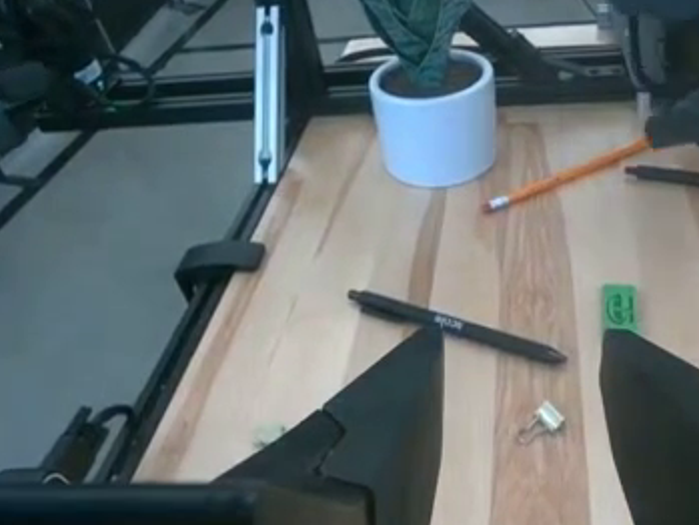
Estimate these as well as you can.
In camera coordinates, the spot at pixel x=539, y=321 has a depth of 0.380 meters.
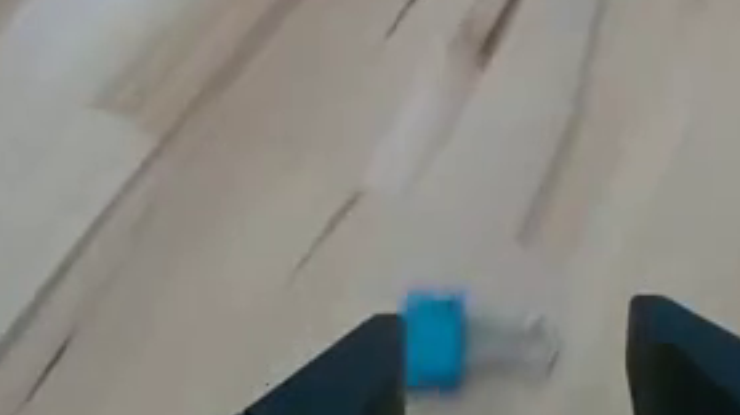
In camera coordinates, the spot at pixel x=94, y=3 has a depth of 0.212 meters.
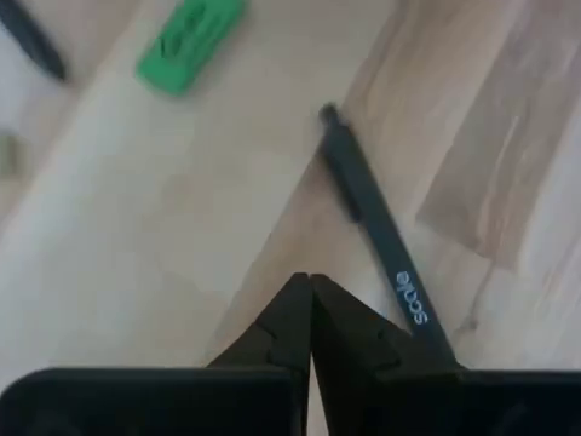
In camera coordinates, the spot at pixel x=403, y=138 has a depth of 0.151 meters.
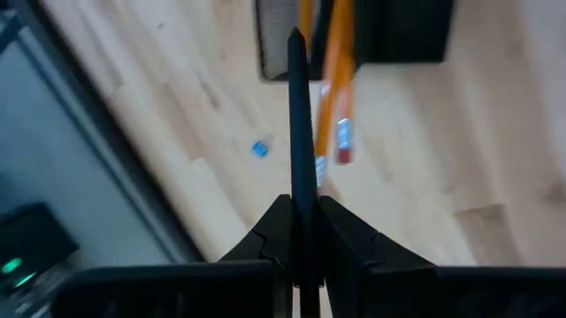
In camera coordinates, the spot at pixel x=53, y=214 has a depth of 2.183 meters.
